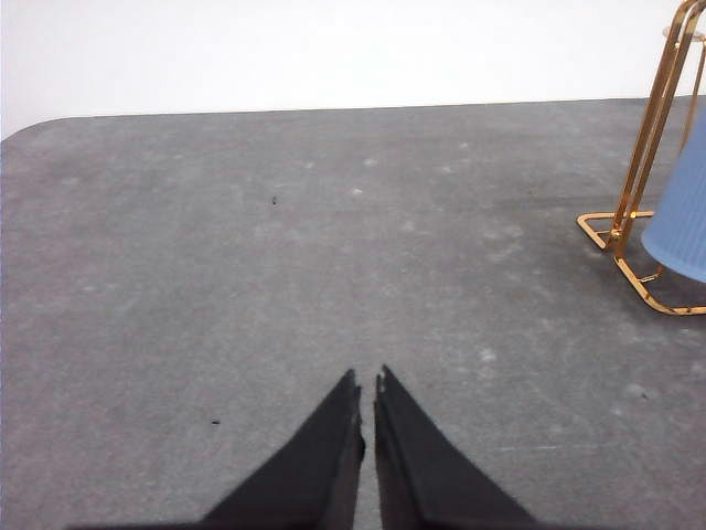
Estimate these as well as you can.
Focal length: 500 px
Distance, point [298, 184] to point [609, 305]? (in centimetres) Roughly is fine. 30 centimetres
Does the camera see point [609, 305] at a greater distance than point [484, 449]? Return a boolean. true
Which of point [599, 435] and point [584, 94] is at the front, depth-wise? point [599, 435]
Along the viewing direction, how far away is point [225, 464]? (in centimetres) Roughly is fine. 23 centimetres
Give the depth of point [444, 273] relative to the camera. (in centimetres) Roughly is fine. 36 centimetres
